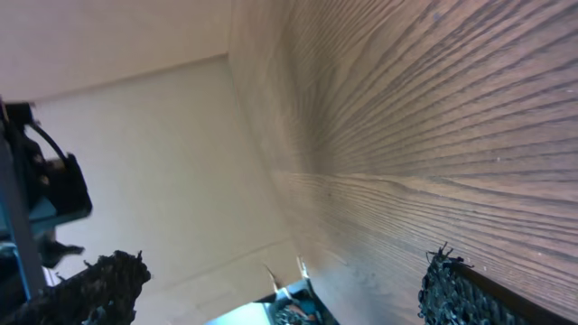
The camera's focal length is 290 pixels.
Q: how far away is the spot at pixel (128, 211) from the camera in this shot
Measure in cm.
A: Approx. 87.5 cm
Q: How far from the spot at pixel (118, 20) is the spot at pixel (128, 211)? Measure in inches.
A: Approx. 21.7 in
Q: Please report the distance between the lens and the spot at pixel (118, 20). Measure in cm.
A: Approx. 55.7 cm
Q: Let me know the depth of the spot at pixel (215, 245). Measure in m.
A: Approx. 0.926 m
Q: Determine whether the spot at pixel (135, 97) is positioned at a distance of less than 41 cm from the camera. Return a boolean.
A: False
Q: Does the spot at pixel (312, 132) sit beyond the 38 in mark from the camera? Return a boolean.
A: False
